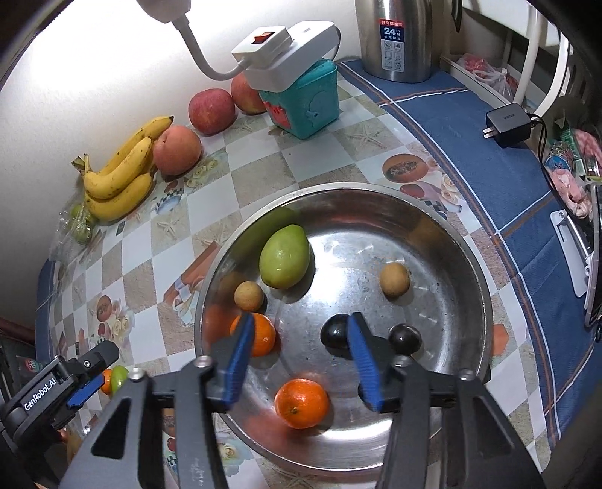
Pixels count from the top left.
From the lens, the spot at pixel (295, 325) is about 0.186 metres away.
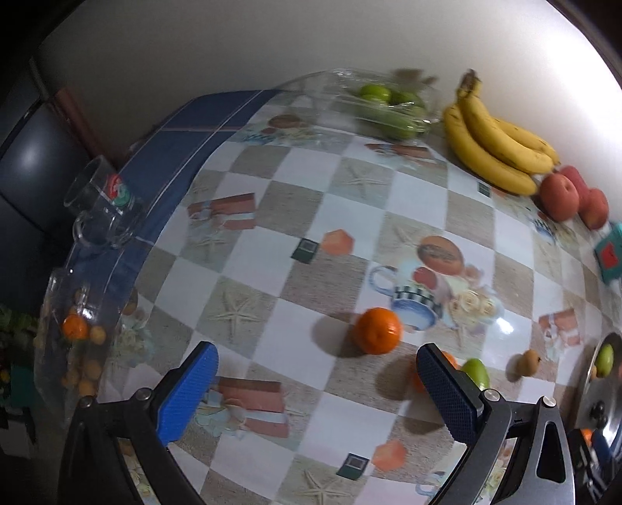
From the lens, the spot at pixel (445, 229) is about 0.220 metres away.
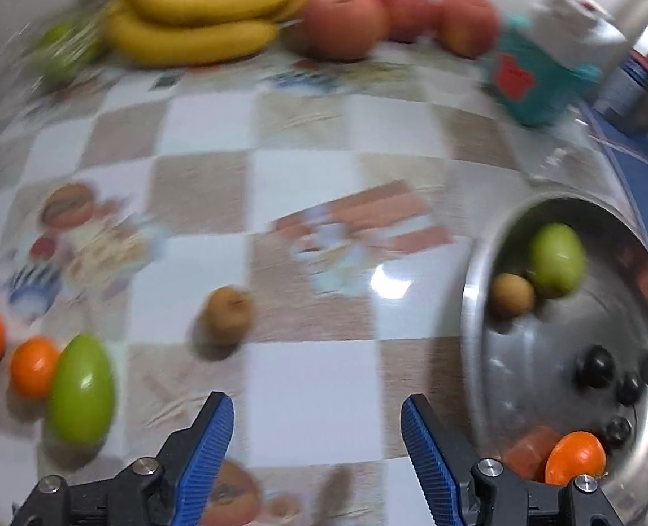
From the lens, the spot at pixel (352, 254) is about 0.189 metres away.
